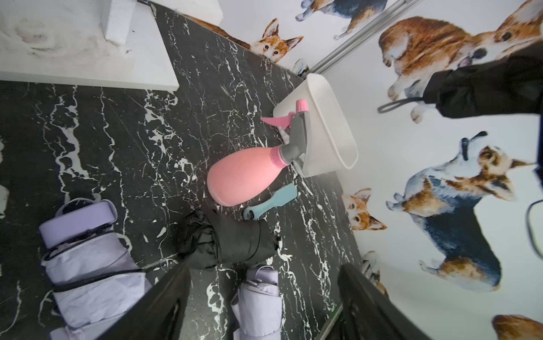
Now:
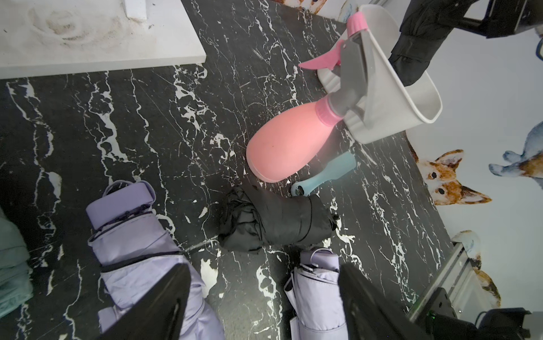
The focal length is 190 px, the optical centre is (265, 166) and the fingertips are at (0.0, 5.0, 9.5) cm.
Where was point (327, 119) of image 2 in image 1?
[278, 163]
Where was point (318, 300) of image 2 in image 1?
[259, 310]
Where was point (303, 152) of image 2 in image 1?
[257, 185]
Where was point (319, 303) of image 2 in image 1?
[260, 313]
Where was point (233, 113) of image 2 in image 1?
[198, 140]
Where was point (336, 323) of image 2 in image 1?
[272, 329]
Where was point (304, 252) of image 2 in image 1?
[250, 269]
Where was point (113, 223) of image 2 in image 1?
[73, 242]
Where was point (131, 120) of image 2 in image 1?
[96, 137]
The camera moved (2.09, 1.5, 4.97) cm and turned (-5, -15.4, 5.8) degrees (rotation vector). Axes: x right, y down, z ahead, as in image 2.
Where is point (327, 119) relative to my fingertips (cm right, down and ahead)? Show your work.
Match in image 1: (278, 163)
Lens distortion: small, but non-square pixels can throw off triangulation
Depth by eye: about 19.7 cm
Right of the camera: about 6.4 cm
Down from the camera: about -4.5 cm
Offset = (right, down, depth) - fingertips = (6.4, -4.5, 19.7) - (0.0, 5.0, 9.5) = (6.4, -9.5, 10.2) cm
Would the fingertips close on that exact spot? no
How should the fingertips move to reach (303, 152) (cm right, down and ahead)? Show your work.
Match in image 1: (257, 185)
Lens distortion: small, but non-square pixels can throw off triangulation
Depth by eye: about 22.9 cm
Right of the camera: about 4.5 cm
Down from the camera: about -1.5 cm
Offset = (right, down, depth) - fingertips = (4.5, -1.5, 22.9) - (0.0, 5.0, 9.5) = (4.5, -6.5, 13.4) cm
Would the fingertips close on that exact spot? no
